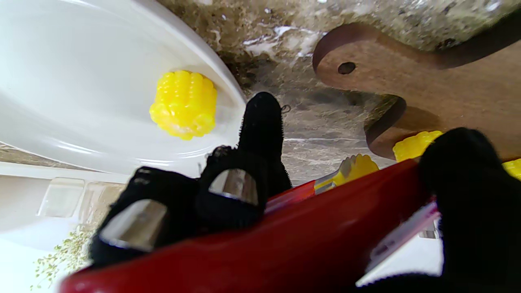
1. Width of the yellow chunk @ <183, 107> please.
[A] 1.6 inches
[B] 3.5 inches
A
